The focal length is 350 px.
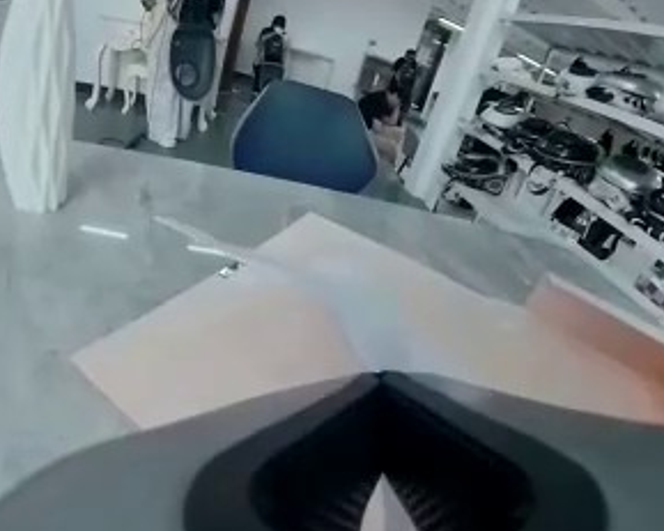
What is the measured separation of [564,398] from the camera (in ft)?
0.897

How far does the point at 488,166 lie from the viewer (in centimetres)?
226.9

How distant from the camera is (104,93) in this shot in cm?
256.0

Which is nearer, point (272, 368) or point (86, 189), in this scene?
point (272, 368)

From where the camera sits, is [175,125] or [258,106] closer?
[258,106]

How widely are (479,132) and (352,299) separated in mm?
2210

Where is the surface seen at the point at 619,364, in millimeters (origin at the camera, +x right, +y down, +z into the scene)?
(332, 131, 330)

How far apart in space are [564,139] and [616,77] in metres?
0.441

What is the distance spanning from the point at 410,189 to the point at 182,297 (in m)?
2.693

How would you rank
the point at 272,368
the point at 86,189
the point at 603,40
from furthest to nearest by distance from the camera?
the point at 603,40
the point at 86,189
the point at 272,368

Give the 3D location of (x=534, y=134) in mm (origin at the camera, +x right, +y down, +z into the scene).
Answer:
(1180, -744, 1713)

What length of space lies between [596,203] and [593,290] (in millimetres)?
1094

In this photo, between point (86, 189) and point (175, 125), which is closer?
point (86, 189)

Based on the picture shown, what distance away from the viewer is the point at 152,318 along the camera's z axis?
246 mm

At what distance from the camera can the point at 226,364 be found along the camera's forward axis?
236mm

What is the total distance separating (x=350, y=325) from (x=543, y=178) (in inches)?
67.65

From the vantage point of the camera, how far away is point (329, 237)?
416mm

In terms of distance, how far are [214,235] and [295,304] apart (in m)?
0.124

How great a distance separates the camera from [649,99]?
1155 millimetres

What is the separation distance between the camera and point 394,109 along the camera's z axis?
11.892 feet

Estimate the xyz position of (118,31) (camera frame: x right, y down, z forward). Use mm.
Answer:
(-1897, -1906, 2330)

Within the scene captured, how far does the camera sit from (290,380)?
239mm

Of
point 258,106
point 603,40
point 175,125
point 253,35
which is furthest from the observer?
point 253,35
